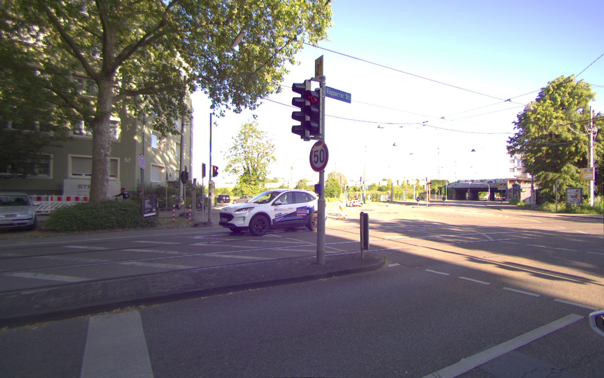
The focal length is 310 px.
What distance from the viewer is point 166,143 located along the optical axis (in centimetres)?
3103

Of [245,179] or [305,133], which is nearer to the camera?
[305,133]

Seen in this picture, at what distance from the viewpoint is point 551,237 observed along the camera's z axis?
34.9 ft

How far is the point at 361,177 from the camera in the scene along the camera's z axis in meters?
47.1

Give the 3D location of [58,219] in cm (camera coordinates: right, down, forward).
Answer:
(-944, 104, 1191)

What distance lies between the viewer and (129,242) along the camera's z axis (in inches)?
338

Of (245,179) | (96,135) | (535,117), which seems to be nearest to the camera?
(96,135)

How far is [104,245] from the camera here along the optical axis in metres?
8.02

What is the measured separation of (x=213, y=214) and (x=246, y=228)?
23.5ft

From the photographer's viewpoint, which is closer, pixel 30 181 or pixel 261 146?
pixel 30 181

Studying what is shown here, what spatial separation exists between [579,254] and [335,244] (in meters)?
6.10

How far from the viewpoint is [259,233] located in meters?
10.8

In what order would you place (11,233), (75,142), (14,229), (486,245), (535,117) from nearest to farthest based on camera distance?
(486,245) → (11,233) → (14,229) → (75,142) → (535,117)

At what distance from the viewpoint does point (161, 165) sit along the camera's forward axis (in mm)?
30292

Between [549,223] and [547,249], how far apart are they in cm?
1012

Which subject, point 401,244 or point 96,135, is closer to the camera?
point 401,244

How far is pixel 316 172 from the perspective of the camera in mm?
6049

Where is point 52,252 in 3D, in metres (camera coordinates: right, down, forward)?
(-5.83, 1.36, 7.16)

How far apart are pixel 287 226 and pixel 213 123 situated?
9.06 metres

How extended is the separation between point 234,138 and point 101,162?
45.1 m

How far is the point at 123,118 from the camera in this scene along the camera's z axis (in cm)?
2422

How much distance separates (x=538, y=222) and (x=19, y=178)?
31.9m

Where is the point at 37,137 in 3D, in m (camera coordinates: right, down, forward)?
(-16.20, -3.12, 18.82)
